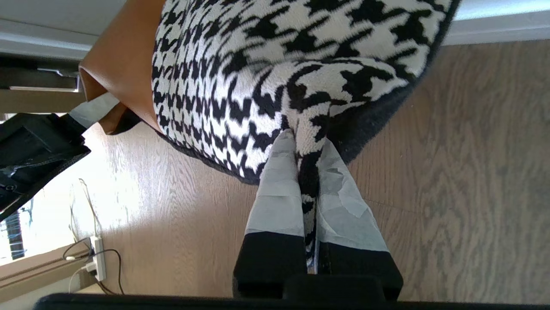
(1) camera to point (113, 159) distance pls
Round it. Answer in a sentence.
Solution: The distance between the lens and point (113, 159) is 1.04 metres.
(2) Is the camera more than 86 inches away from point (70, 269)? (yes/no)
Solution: no
